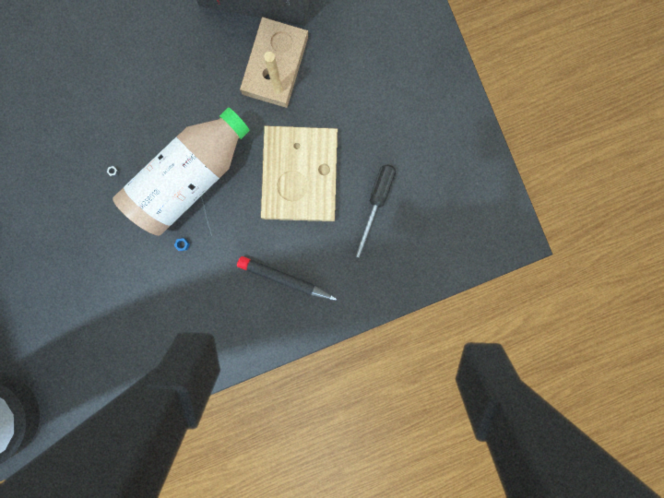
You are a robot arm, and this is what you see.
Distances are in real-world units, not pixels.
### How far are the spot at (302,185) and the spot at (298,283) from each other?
Around 107 mm.

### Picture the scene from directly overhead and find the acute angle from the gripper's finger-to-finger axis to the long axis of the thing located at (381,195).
Around 72°.

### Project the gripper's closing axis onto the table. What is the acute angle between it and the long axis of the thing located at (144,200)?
Around 47°.

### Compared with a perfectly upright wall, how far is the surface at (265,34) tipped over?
Around 90°.

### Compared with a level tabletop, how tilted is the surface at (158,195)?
Around 23°.

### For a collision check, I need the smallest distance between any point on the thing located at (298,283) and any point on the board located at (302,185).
Around 47 mm.

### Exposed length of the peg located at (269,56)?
Around 61 mm.

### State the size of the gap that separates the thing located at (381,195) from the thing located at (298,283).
Around 51 mm.

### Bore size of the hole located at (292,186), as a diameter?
Around 34 mm.

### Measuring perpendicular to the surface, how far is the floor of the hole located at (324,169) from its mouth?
Around 6 mm.

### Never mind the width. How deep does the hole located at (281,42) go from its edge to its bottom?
Around 3 mm.

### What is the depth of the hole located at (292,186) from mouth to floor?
Around 3 mm.

